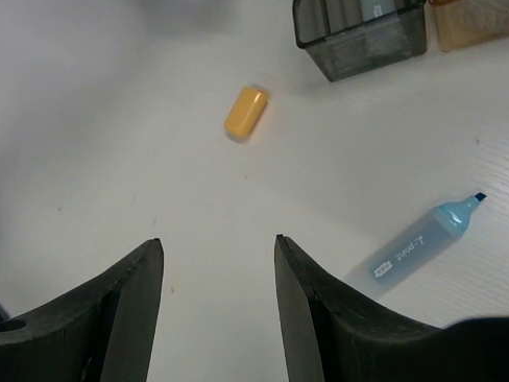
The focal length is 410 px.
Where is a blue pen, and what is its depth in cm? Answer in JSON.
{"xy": [444, 223], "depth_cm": 25.3}
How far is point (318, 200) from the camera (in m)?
0.309
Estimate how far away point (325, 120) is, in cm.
31.9
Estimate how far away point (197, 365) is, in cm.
32.8
